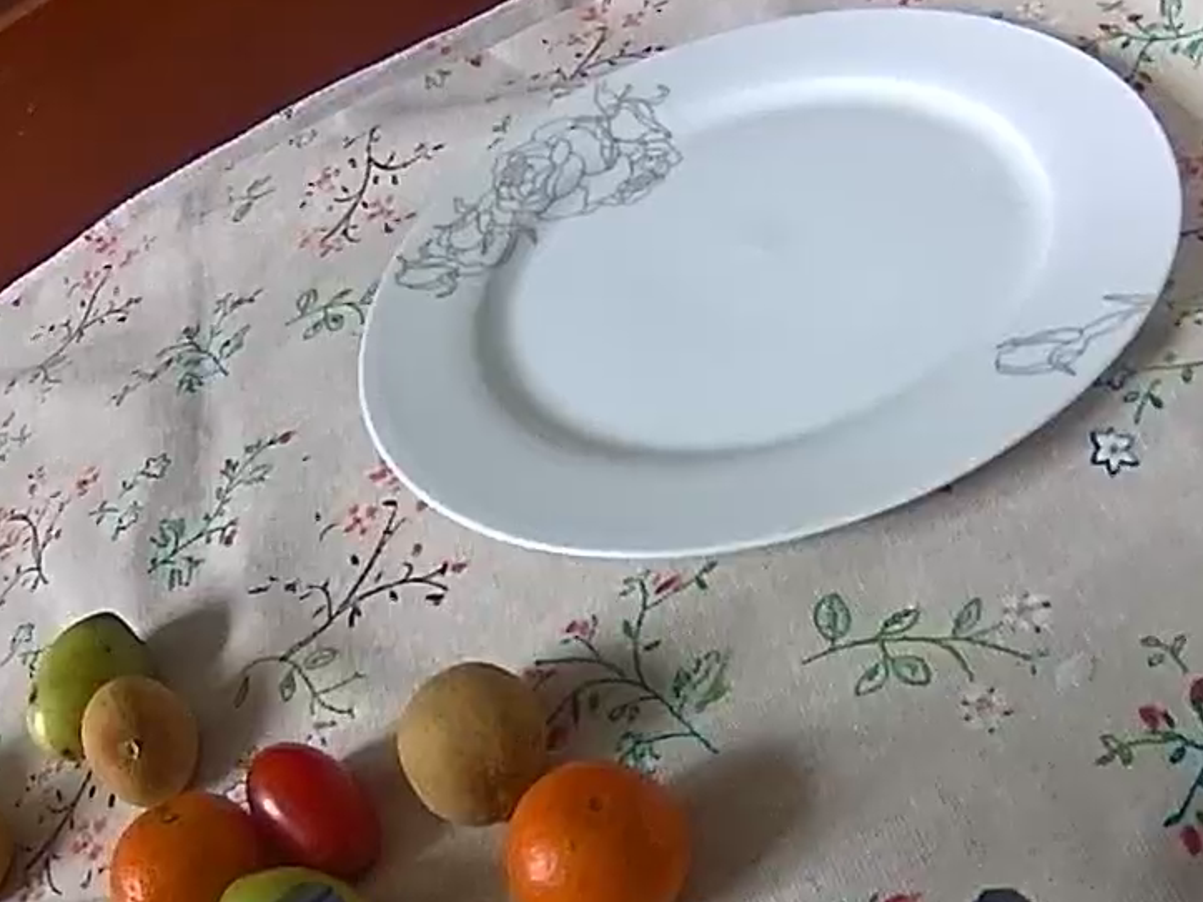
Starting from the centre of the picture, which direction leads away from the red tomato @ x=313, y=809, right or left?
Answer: right
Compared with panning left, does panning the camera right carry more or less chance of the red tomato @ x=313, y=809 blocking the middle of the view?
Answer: less
